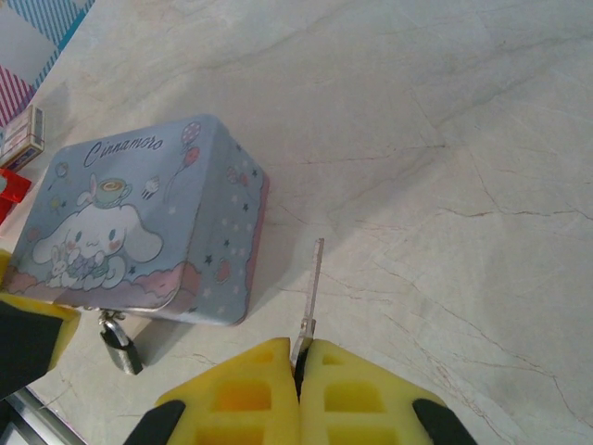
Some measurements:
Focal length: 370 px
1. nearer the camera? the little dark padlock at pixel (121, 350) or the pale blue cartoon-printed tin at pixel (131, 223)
pale blue cartoon-printed tin
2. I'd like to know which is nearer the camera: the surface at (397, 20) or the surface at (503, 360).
surface at (503, 360)
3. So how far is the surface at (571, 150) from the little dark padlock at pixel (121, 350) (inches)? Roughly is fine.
12
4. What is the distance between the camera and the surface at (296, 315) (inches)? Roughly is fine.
9
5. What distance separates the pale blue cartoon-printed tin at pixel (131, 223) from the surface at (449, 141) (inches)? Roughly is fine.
8
